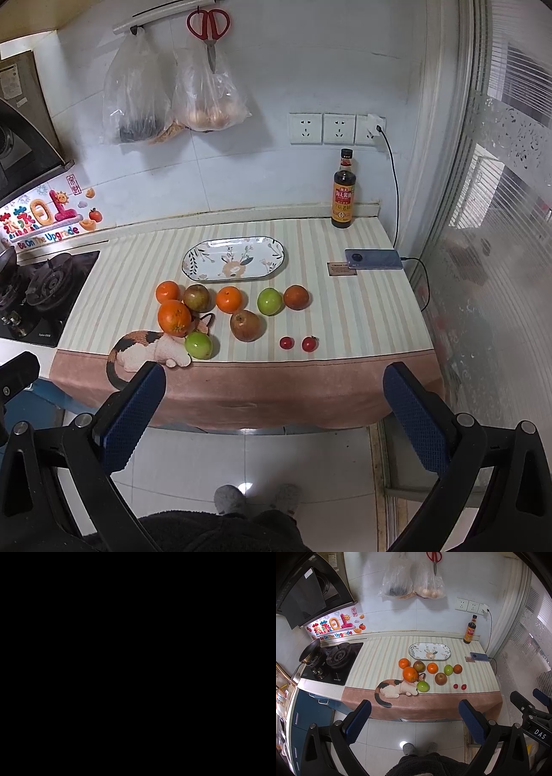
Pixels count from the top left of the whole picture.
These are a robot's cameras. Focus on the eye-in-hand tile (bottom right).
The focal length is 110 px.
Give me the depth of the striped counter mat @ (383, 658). The camera is 67.3 centimetres from the striped counter mat @ (383, 658).
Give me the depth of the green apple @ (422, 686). The camera is 50.6 centimetres from the green apple @ (422, 686).
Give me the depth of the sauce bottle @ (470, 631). The camera is 67.0 centimetres from the sauce bottle @ (470, 631).
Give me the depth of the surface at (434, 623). The camera is 71.8 centimetres from the surface at (434, 623).
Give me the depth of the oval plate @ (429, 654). The camera is 68.1 centimetres from the oval plate @ (429, 654).
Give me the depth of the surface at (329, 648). The camera is 78.1 centimetres from the surface at (329, 648).
